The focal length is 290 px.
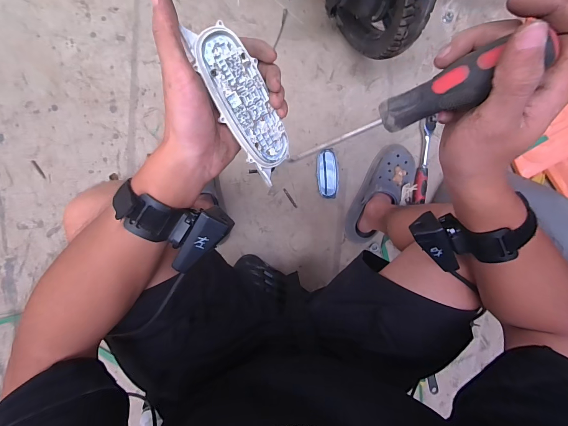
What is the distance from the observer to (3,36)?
0.69 m

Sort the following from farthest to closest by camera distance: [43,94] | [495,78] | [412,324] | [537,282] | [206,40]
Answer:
[43,94] > [412,324] > [537,282] > [206,40] > [495,78]

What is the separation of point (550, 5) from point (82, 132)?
0.86m

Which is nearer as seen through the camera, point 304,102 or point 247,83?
point 247,83

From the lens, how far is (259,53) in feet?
0.84

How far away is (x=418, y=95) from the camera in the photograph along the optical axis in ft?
0.71

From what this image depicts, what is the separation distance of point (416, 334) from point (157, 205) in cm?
36.0

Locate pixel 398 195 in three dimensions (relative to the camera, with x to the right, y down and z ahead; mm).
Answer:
(289, -44, 741)

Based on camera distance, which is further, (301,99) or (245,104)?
(301,99)

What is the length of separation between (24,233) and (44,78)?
379mm

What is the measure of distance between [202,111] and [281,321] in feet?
1.23

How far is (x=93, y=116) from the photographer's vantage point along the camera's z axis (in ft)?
2.38

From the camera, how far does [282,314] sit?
0.51 metres

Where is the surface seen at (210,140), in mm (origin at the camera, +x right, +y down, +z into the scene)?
(-63, -63, 253)

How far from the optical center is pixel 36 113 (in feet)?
2.32

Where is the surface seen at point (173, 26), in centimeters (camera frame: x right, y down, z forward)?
(-8.0, -13.6, 21.4)

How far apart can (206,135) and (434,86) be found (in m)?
0.18

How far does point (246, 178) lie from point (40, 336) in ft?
1.85

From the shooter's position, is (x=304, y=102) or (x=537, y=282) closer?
(x=537, y=282)

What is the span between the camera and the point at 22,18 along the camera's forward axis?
68.9 centimetres

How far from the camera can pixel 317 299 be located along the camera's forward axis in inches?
20.27

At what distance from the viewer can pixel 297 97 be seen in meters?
0.76

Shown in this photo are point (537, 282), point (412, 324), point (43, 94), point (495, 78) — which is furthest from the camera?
point (43, 94)
